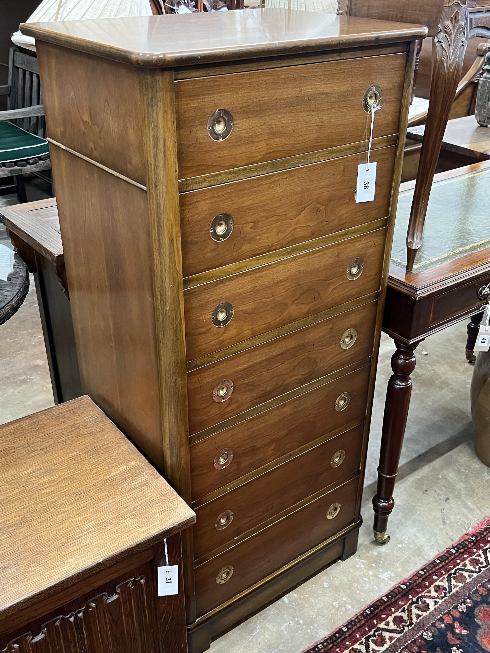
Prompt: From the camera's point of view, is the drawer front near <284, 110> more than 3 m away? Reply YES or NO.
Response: NO

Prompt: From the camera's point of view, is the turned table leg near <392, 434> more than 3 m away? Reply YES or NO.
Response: NO

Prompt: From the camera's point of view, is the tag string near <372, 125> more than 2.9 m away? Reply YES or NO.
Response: NO

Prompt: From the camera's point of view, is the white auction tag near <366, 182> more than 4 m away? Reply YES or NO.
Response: NO

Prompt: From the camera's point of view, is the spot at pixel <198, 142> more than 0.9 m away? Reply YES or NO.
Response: YES

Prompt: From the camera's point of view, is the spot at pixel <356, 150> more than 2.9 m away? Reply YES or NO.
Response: NO

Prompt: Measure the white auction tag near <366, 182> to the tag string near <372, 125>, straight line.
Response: 0.10 m

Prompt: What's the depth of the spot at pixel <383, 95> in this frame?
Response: 1.59 m

